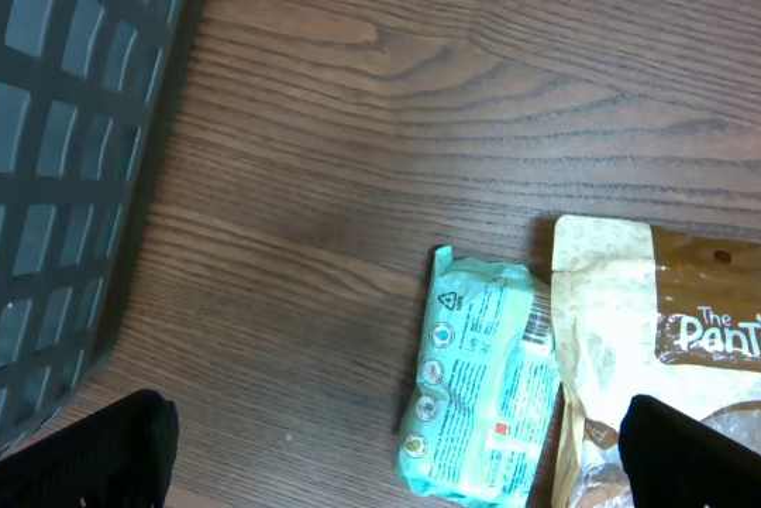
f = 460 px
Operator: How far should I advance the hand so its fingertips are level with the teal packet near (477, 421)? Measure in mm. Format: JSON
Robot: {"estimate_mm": 96}
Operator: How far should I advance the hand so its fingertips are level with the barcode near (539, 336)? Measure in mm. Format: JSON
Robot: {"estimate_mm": 116}
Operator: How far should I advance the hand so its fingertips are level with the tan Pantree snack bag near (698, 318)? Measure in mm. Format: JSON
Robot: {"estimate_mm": 91}
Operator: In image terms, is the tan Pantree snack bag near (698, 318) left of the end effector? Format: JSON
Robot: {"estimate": false}
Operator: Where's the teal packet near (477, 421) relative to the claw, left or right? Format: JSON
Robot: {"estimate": "right"}
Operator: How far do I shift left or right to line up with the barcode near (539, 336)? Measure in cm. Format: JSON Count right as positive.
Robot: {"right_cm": 7.3}
